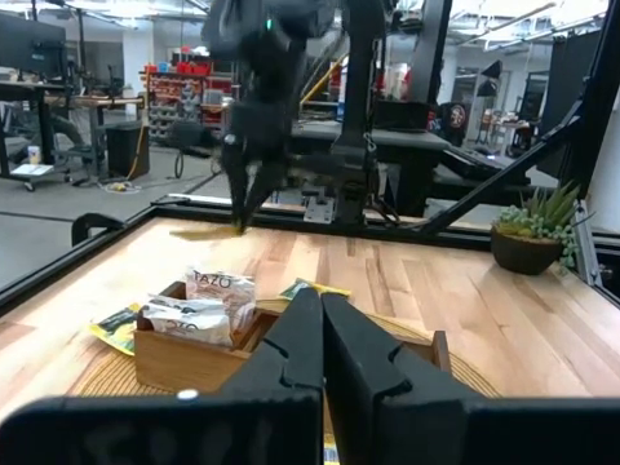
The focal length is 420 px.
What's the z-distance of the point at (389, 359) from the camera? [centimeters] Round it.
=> 7 centimeters
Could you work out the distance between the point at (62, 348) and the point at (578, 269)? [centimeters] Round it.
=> 79 centimeters
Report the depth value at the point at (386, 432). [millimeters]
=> 58 millimeters
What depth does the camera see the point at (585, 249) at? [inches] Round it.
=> 28 inches
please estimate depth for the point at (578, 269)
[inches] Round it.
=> 29 inches
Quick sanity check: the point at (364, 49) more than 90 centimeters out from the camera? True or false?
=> False
